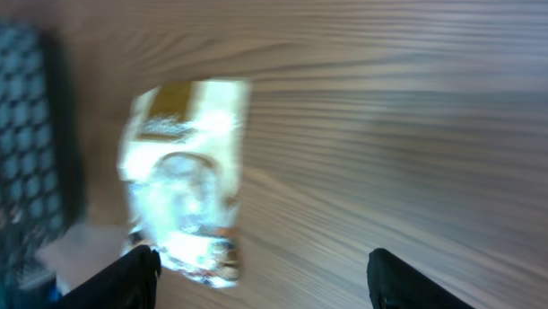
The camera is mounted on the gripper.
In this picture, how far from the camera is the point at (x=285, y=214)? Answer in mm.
281

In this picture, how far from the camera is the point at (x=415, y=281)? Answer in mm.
69

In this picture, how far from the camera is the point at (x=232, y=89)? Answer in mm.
281

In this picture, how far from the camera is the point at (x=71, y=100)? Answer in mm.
461

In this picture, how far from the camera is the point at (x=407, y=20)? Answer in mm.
197

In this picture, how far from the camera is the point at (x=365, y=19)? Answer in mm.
211

